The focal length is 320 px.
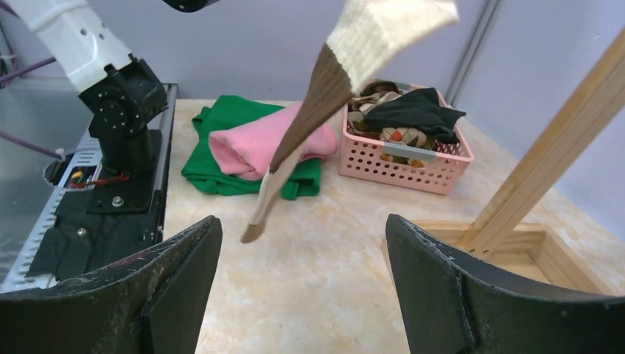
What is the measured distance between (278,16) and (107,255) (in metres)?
0.556

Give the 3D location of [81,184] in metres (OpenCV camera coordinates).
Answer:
(-0.311, 0.006, 0.424)

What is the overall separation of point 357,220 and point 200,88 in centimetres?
49.3

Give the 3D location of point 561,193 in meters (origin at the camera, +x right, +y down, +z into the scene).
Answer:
(0.488, 0.028, 0.616)

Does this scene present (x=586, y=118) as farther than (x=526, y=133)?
No

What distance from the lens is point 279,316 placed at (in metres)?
0.332

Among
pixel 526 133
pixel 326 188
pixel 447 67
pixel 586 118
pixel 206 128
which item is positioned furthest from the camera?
pixel 447 67

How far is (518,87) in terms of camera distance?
2.353 feet

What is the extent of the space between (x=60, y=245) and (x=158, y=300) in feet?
1.166

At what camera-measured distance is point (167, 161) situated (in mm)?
507

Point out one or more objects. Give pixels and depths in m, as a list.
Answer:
- sock [324,96]: 0.169 m

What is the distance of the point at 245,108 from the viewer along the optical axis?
2.016 feet

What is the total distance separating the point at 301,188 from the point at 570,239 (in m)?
0.440

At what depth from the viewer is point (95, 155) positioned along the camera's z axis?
48.1 cm

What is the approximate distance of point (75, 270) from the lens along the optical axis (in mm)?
328

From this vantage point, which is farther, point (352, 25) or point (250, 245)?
point (250, 245)

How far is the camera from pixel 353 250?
1.375 ft

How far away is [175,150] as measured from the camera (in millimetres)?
527
